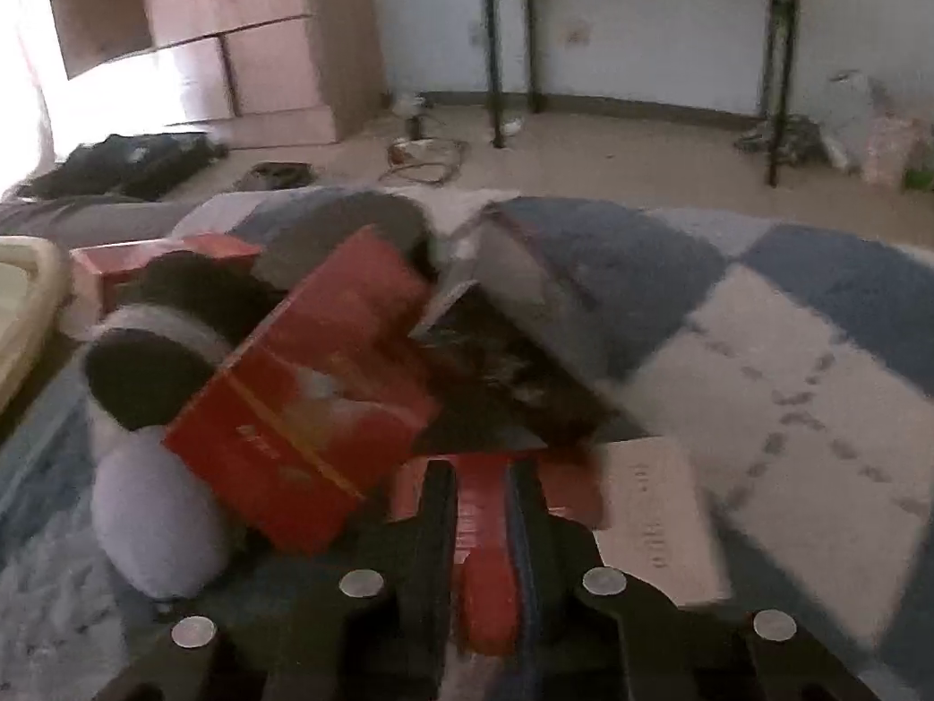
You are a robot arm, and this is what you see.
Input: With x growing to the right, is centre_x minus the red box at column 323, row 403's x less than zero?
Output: no
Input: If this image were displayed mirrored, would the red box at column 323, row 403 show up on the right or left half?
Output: right
